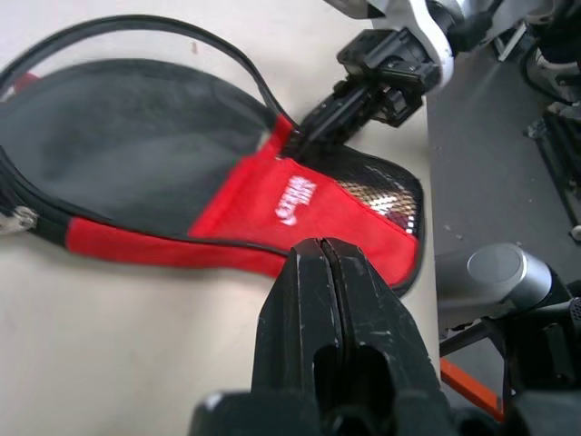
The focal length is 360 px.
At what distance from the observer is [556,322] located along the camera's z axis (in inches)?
12.79

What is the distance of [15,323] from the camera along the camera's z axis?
0.515ft

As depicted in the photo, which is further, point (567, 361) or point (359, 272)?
point (567, 361)

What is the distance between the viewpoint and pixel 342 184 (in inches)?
9.42

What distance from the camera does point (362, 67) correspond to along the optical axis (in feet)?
0.73

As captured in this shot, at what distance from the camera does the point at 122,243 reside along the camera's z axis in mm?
175

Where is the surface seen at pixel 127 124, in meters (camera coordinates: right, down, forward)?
(-0.102, -0.059, 0.220)

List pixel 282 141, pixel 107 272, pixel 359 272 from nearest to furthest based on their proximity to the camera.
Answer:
1. pixel 359 272
2. pixel 107 272
3. pixel 282 141

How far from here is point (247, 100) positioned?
261mm

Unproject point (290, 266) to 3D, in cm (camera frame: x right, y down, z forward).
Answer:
(0.0, 1.0, 7.7)

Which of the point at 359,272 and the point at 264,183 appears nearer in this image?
the point at 359,272

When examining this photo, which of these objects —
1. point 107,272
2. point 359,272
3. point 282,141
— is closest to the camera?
point 359,272

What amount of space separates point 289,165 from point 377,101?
7.3cm

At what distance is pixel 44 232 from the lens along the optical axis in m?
0.17

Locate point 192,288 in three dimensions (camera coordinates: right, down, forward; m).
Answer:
(-0.053, 0.036, 0.189)

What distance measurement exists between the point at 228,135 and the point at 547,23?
25.9cm

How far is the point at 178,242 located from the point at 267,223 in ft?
0.17

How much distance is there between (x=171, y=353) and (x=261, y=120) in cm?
16.7

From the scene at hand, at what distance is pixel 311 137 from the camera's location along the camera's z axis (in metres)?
0.24

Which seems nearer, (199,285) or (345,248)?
(345,248)

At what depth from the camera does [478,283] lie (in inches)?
14.36

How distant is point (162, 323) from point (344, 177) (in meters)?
0.14

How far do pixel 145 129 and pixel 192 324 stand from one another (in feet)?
0.41
